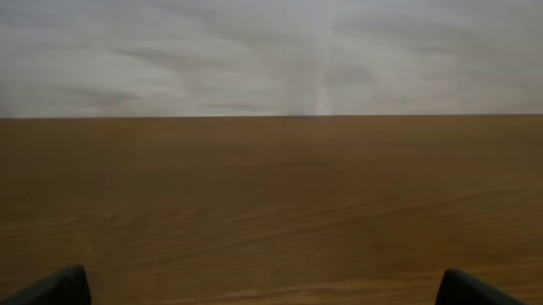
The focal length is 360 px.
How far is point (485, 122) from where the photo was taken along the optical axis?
2.388 feet

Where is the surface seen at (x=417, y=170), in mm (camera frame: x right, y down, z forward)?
(211, 26, 531)

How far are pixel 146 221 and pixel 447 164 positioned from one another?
1.447 ft

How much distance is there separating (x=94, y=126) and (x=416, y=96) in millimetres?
583

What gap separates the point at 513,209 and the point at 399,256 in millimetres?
203

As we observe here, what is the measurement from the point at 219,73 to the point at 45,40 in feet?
0.86

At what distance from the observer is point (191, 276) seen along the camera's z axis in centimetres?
32.2

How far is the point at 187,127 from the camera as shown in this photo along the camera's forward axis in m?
0.59

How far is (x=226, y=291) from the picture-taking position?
31.1cm

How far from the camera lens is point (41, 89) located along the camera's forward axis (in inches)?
21.71

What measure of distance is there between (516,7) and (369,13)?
28.1cm

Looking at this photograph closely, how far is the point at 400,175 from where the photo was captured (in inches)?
20.22

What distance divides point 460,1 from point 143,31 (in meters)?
0.53

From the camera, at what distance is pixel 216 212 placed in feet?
1.32

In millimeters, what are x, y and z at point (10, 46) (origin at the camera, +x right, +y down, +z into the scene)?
(-379, -154, 510)

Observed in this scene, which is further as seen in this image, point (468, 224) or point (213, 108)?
point (213, 108)

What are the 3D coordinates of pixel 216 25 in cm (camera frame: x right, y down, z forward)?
(-8.7, -20.0, 56.8)

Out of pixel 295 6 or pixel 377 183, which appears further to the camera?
pixel 295 6

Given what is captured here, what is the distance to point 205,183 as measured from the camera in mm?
451

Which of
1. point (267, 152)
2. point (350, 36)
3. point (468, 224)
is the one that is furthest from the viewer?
point (350, 36)

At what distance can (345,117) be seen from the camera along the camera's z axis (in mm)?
682

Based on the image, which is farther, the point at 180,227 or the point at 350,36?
the point at 350,36

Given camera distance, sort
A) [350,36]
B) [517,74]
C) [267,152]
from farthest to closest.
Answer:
[517,74]
[350,36]
[267,152]
